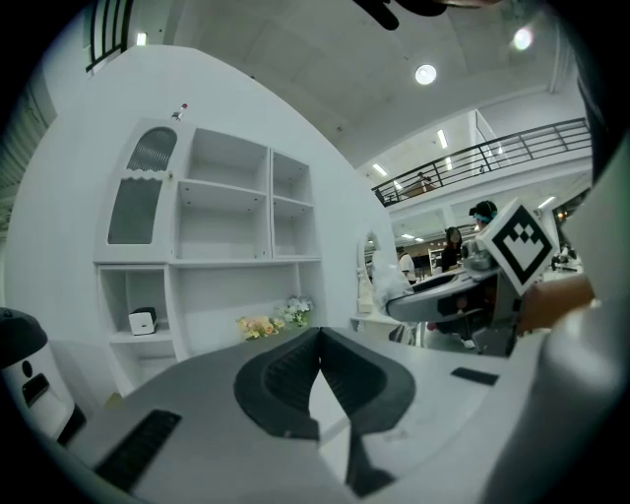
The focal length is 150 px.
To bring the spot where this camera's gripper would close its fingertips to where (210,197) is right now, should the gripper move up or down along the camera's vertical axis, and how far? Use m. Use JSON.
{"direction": "up", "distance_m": 0.314}

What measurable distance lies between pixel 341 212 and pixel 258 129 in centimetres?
104.1

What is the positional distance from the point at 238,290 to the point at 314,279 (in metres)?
0.434

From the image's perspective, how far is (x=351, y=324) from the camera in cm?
127.4

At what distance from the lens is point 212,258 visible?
66.9 centimetres

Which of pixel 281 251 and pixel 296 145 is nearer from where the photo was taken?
pixel 281 251

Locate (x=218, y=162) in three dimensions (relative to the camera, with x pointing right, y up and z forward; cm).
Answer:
(-59.8, 54.8, 72.7)

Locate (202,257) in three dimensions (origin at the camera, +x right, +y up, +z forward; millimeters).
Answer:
(-570, -25, 637)

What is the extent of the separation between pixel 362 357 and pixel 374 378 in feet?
0.038

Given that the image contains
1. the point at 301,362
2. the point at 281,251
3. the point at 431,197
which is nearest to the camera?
the point at 301,362

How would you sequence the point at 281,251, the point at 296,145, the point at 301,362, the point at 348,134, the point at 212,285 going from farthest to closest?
the point at 348,134 → the point at 296,145 → the point at 281,251 → the point at 212,285 → the point at 301,362

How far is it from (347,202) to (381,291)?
154.2cm

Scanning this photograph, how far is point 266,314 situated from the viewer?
2.668ft

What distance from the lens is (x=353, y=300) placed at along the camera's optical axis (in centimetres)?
133.9

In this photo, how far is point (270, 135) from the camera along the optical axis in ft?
3.293

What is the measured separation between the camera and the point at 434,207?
10.420ft

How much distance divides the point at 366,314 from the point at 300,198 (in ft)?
3.691

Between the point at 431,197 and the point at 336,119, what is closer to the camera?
the point at 431,197

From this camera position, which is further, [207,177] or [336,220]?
[336,220]

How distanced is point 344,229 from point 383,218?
1.163m

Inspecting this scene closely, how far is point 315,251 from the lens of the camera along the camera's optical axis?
33.18 inches

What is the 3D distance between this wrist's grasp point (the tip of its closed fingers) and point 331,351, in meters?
0.025

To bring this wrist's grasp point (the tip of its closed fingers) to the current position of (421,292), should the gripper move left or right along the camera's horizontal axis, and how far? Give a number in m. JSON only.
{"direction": "right", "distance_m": 0.114}

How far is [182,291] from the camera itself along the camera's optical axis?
1.832 feet

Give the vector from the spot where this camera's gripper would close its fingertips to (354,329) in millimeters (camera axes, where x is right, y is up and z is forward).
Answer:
(356, -669, 1167)

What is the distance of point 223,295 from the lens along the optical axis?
68.7cm

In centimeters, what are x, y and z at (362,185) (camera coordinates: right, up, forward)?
(65.5, 94.2, 192.6)
